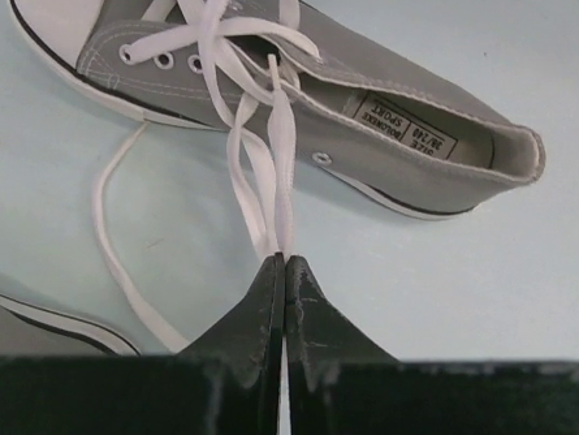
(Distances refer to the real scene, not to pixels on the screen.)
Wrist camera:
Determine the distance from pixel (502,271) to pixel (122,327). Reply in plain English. It's about 20.0 cm.
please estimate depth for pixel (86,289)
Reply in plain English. The depth is 26.8 cm.
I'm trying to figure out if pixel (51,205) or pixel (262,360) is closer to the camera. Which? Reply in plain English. Pixel (262,360) is nearer the lens.
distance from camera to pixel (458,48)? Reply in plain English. Estimated at 26.2 cm.
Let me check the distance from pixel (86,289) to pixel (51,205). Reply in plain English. About 4.8 cm, straight-line.
